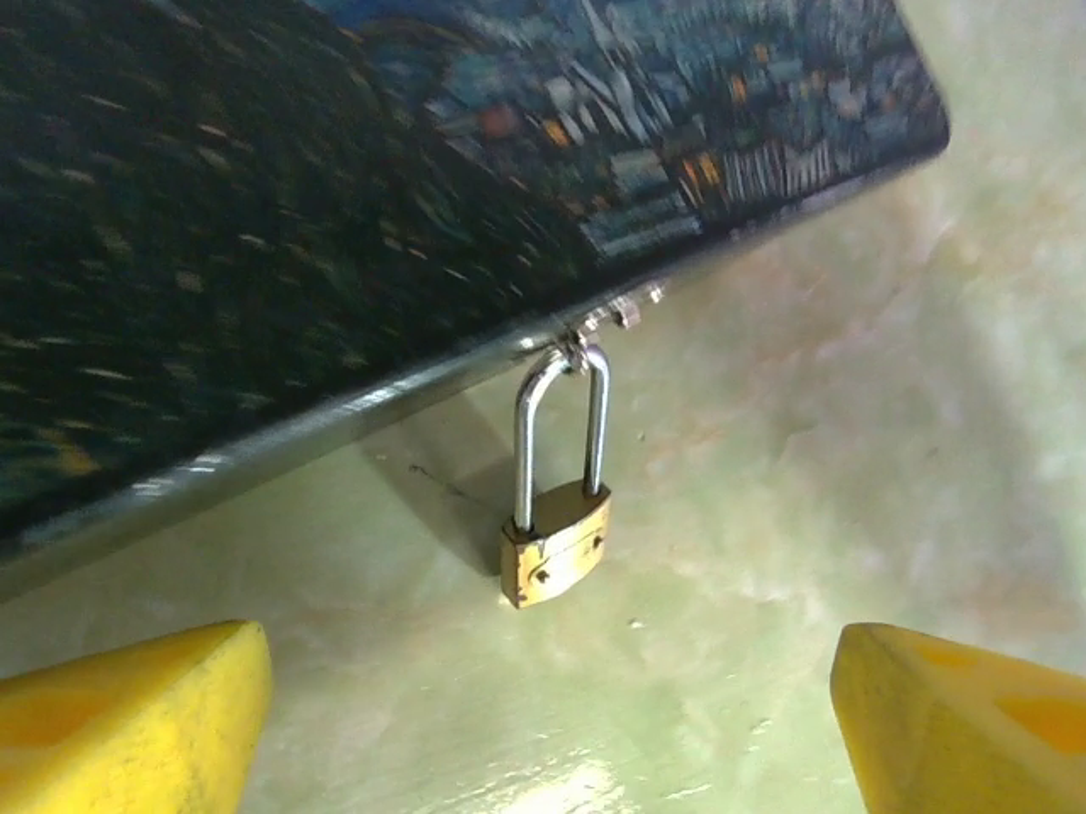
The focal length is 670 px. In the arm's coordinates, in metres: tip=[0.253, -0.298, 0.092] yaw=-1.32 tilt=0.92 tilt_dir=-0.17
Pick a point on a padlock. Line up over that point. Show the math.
Padlock: pixel (554, 557)
Going straight down, the gripper lands at: (397, 612)
Offset right in the image ≈ 0.031 m
Offset up in the image ≈ 0.014 m
Image right, in the arm's axes = (cos(yaw), sin(yaw)) = (cos(-1.32), sin(-1.32)) = (0.248, -0.969)
Image up, in the arm's axes = (-sin(yaw), cos(yaw)) = (0.969, 0.248)
Move = offset right × image right + offset up × image up = 0.031 × (0.248, -0.969) + 0.014 × (0.969, 0.248) = (0.021, -0.027) m
Goal = tip + move = (0.253, -0.298) + (0.021, -0.027) = (0.274, -0.325) m
Length of the move = √(0.021² + (-0.027)²) = 0.034 m
Lined up already (within 0.02 m)? 0.034 ≥ 0.02, so no
